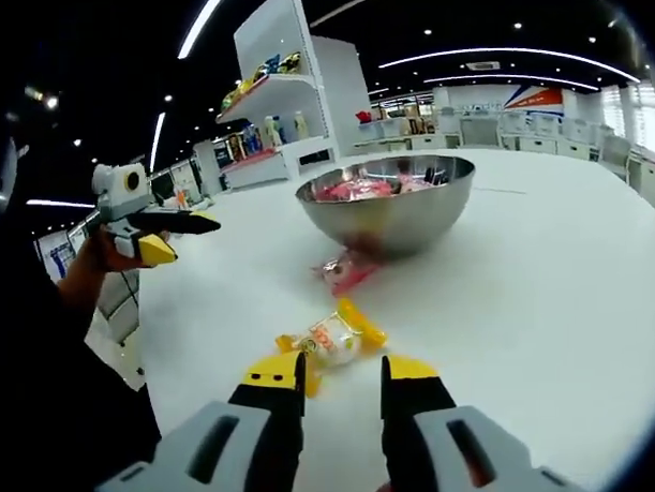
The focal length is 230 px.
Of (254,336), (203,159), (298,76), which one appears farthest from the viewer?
(203,159)

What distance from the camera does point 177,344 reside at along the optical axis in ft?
0.66

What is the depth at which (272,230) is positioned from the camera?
43.6cm

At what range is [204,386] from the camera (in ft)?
0.48

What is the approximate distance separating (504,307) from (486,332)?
32 mm

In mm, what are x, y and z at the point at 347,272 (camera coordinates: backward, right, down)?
(-214, 19, 25)

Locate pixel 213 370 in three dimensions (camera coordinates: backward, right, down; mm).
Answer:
(-162, -104, 110)

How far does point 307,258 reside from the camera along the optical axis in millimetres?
298

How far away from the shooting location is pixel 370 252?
22.0cm

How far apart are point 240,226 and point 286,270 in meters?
0.32

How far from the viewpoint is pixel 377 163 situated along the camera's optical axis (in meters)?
0.31

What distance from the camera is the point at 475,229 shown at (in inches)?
9.61

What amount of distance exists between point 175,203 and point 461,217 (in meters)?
1.34

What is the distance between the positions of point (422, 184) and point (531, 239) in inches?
6.15

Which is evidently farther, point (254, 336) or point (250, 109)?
point (250, 109)

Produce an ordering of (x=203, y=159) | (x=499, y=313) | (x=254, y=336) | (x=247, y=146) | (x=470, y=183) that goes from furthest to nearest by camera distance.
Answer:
(x=203, y=159) → (x=247, y=146) → (x=254, y=336) → (x=470, y=183) → (x=499, y=313)

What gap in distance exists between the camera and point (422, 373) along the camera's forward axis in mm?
75

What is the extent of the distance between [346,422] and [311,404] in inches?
1.08

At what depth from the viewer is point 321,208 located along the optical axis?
0.19 m

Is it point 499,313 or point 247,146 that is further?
point 247,146

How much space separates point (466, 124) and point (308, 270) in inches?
88.32

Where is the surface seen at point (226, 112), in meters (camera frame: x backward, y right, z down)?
(-1.143, -0.649, -0.837)
